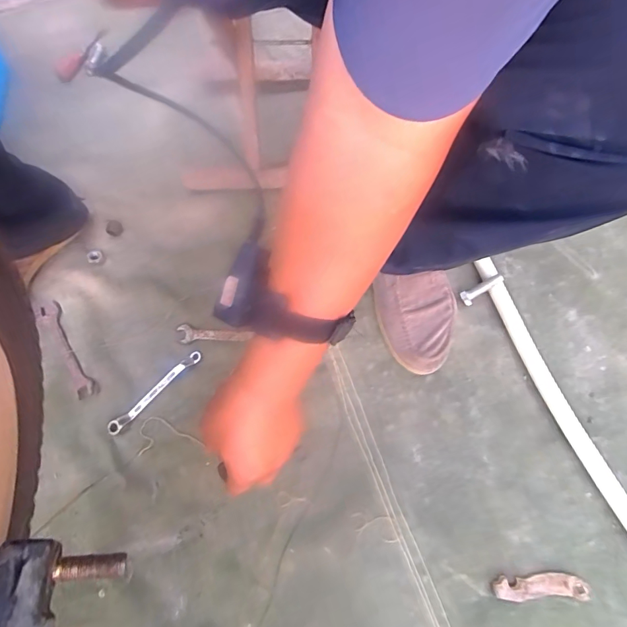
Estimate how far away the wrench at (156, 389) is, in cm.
53.9
